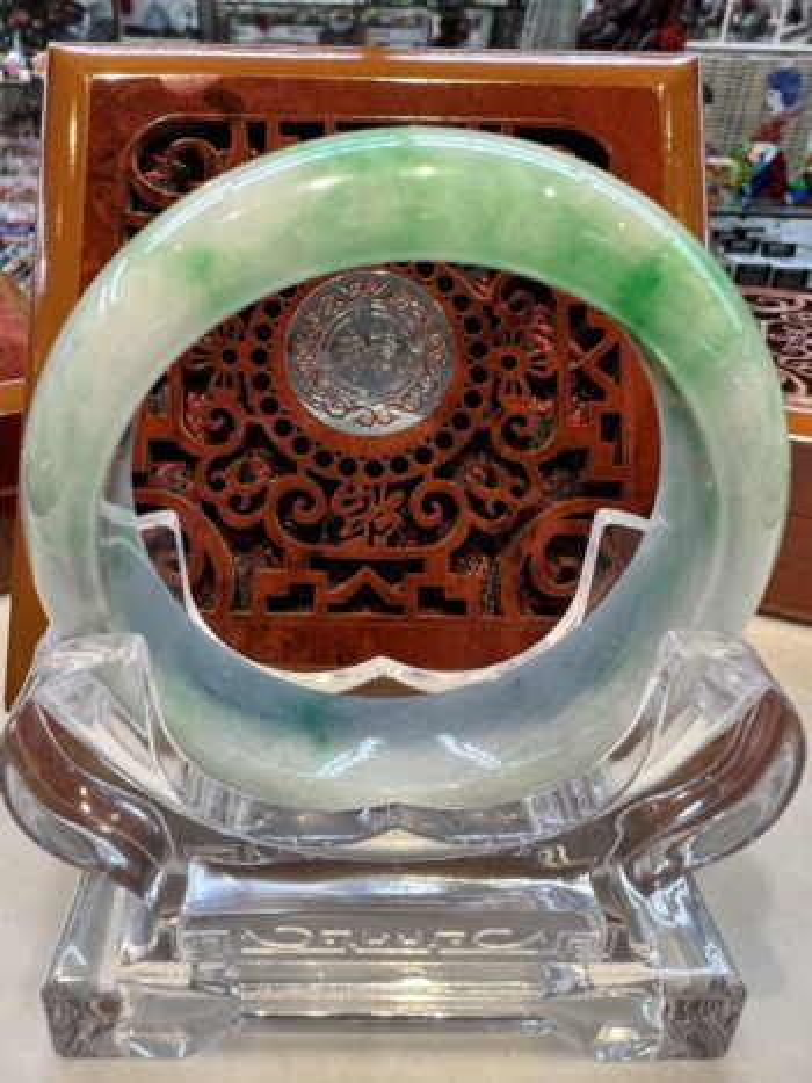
### Tell me the distance from the viewpoint to the silver coin medallion.
The silver coin medallion is at a depth of 22.1 centimetres.

### Taking pixel (288, 228) as the reference, how far behind it is pixel (383, 536) in depth?
The depth of pixel (383, 536) exceeds that of pixel (288, 228) by 6.8 centimetres.

### How far away from the viewer does the crystal stand base sit?
The crystal stand base lies at roughly 17.7 centimetres from the camera.

### What is the Euclidean distance between the jade bangle near (358, 233) and the silver coin medallion near (370, 353)?
Straight-line distance, the jade bangle near (358, 233) to the silver coin medallion near (370, 353): 6.3 centimetres.

### How much larger is the depth of pixel (390, 112) than that of the jade bangle near (358, 233)?
With the jade bangle near (358, 233) set to zero depth, pixel (390, 112) sits at 5.6 centimetres.

### Checking: how far is pixel (316, 798) from my camera right now?
The camera is separated from pixel (316, 798) by 17.8 centimetres.

